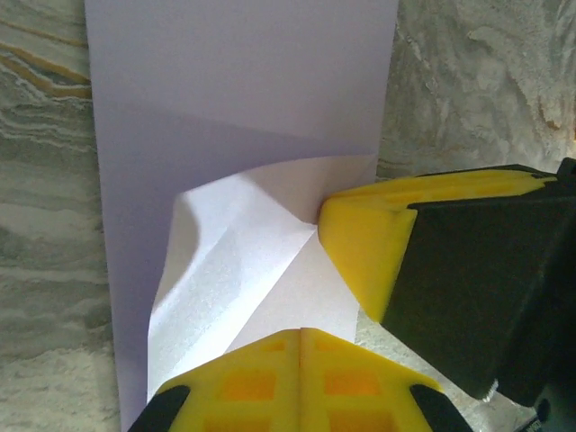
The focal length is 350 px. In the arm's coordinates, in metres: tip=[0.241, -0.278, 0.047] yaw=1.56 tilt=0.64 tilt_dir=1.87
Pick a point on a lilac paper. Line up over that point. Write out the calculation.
Lilac paper: pixel (211, 89)
Where the gripper would land: (241, 300)
Offset right in the image ≈ -0.007 m
Offset up in the image ≈ 0.067 m
Image right, in the arm's axes = (cos(yaw), sin(yaw)) = (cos(1.56), sin(1.56)) = (0.011, 1.000)
Image up, in the arm's axes = (-sin(yaw), cos(yaw)) = (-1.000, 0.011)
Move = offset right × image right + offset up × image up = -0.007 × (0.011, 1.000) + 0.067 × (-1.000, 0.011) = (-0.067, -0.006) m
New position = tip + move = (0.241, -0.278) + (-0.067, -0.006) = (0.174, -0.284) m
Distance to move = √((-0.067)² + (-0.006)²) = 0.067 m
Lined up before the move (within 0.02 m)? 0.067 ≥ 0.02, so no
